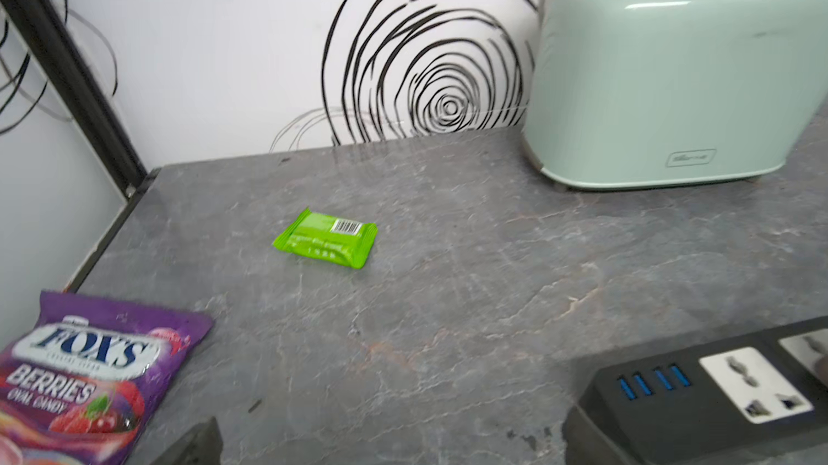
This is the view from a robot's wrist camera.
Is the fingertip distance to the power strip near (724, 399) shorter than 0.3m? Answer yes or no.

yes

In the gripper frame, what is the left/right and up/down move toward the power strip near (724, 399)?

right by 0.171m / down by 0.069m

